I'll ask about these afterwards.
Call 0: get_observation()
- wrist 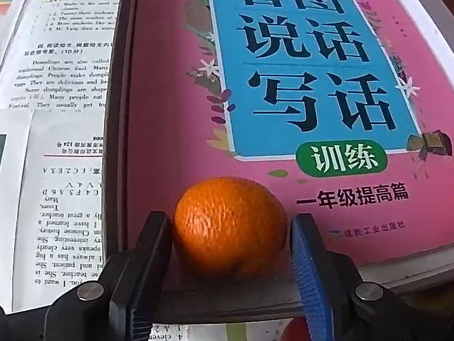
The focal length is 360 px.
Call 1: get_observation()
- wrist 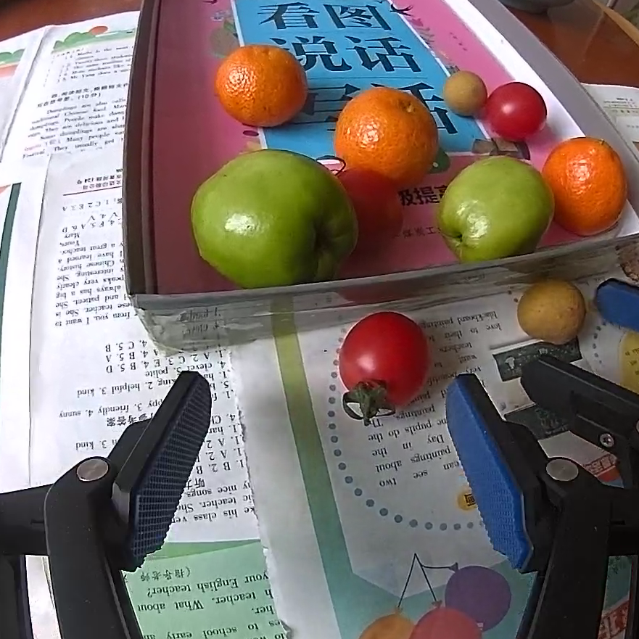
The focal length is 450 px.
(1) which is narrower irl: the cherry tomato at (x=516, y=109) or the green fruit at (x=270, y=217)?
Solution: The cherry tomato
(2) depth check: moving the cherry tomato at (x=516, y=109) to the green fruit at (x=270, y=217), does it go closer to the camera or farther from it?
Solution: Closer
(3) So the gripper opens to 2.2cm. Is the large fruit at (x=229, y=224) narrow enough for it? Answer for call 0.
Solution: No
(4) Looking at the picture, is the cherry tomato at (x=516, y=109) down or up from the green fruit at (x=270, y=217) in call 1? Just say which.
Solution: Up
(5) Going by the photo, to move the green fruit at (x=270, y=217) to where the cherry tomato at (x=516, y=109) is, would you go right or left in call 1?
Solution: Right
